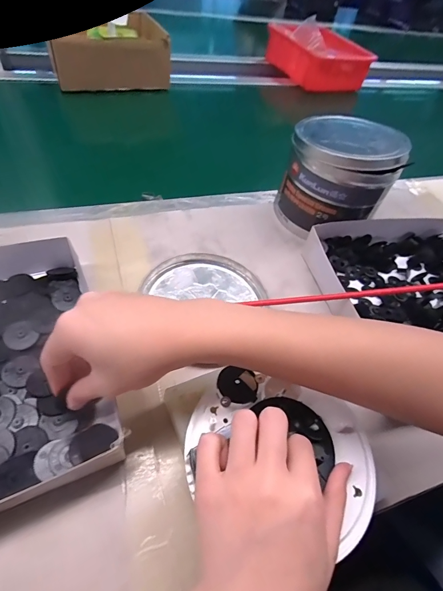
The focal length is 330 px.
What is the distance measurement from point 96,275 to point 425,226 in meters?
0.41

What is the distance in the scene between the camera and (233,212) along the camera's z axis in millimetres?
444

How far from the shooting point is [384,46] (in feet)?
5.08

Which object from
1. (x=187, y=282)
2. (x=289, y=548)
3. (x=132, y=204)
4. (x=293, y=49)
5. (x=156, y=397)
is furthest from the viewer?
(x=293, y=49)

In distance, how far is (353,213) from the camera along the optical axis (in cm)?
41.7

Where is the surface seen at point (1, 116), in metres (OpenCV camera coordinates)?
(-0.449, -0.364, 0.681)

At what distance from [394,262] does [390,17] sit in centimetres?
158.8

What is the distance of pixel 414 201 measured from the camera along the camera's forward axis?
51.2cm

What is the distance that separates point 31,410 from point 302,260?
1.018ft

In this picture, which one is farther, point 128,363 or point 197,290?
point 197,290

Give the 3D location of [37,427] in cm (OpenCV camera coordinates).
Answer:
(-13.2, 9.5, 23.9)

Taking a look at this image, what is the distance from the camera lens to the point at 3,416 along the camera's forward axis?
242mm

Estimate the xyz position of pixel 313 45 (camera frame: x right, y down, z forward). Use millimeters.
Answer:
(238, -645, 863)

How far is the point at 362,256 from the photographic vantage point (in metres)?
0.41

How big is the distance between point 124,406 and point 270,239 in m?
0.27

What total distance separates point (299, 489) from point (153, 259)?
10.74 inches

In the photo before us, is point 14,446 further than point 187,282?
No

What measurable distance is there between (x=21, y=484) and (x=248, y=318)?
0.604ft

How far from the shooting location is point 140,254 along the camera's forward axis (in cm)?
37.4

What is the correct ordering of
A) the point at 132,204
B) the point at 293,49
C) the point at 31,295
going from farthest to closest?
the point at 293,49 > the point at 132,204 > the point at 31,295

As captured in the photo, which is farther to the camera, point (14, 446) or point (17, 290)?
point (17, 290)

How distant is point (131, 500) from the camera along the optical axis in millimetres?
230

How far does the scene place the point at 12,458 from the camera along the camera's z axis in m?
0.23
